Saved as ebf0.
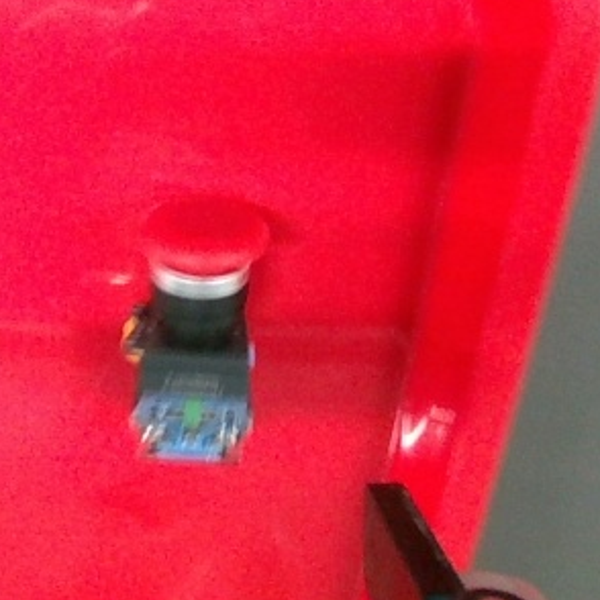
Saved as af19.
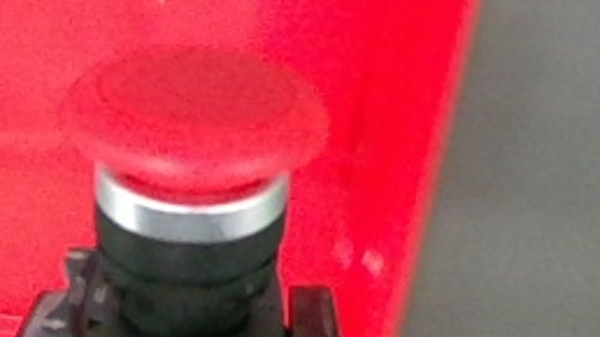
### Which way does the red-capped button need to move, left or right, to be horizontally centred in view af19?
Right.

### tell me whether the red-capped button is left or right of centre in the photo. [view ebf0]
Left.

